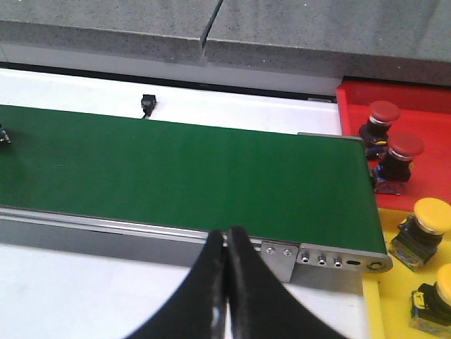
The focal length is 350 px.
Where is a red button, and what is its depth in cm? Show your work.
Pixel: (384, 111)
Endpoints: (370, 111), (399, 111)
Apparent span = 399 - 370 = 29 px
True span: about 3.5 cm
Distance = focal length * true span / apparent span = 350 * 3.5 / 29 = 42.2 cm
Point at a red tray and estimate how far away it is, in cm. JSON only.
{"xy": [425, 106], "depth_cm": 54.4}
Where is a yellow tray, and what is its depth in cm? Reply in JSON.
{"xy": [387, 289], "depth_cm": 34.9}
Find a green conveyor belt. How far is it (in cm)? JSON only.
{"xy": [298, 188], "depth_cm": 35.2}
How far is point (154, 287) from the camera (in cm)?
35.1
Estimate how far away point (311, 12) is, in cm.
59.0
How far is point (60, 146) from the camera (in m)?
0.394
